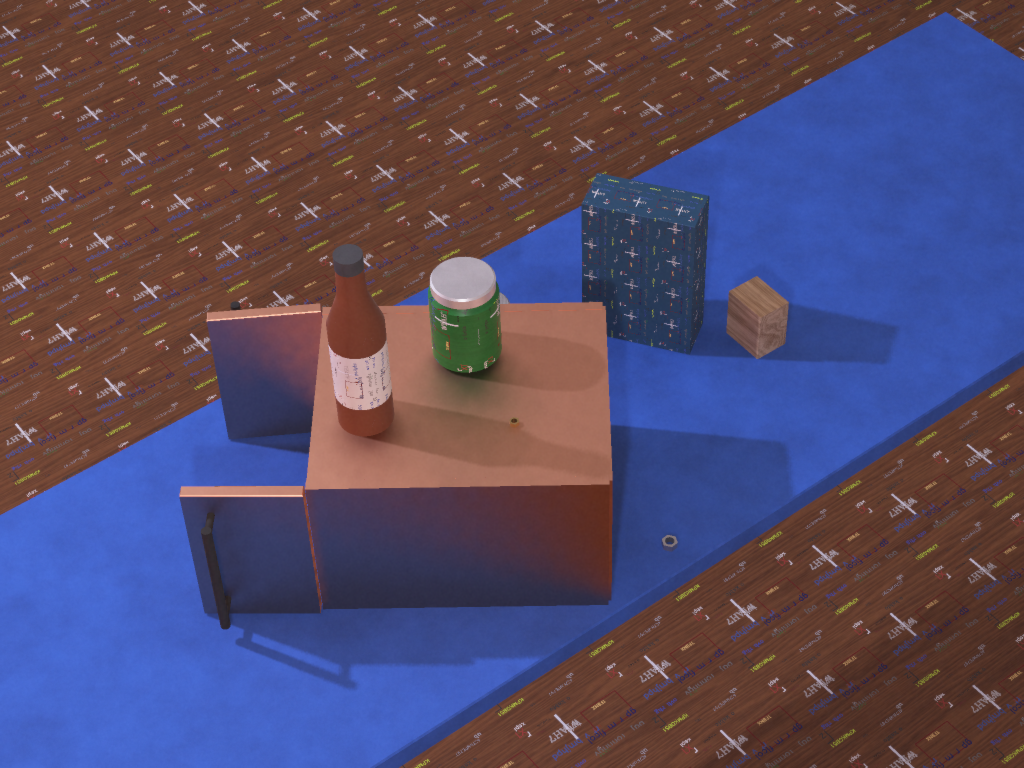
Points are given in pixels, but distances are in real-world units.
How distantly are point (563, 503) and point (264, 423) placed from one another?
458 millimetres

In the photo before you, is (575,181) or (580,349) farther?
(575,181)

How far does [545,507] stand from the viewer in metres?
2.16

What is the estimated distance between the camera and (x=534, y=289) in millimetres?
2630

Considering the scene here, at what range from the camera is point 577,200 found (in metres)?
3.94

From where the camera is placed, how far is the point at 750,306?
8.189ft

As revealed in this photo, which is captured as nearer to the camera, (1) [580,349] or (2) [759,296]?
(1) [580,349]

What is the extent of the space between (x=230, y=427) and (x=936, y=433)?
148.5 cm

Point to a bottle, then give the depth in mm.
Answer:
[358,349], 2098 mm

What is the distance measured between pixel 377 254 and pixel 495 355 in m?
1.64

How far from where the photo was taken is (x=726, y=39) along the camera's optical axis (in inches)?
168.67

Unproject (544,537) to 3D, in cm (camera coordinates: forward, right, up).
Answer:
(219.3, 3.4, -16.2)

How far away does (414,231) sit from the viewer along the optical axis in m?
3.90

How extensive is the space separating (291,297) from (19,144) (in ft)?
2.41

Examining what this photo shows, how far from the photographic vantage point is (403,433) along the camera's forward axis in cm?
219.1

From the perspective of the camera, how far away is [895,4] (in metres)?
4.35

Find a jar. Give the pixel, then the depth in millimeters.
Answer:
(465, 314), 2183 millimeters

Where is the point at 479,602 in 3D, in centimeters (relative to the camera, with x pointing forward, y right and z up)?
(227.2, -3.6, -23.9)

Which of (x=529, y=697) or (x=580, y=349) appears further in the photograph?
(x=529, y=697)
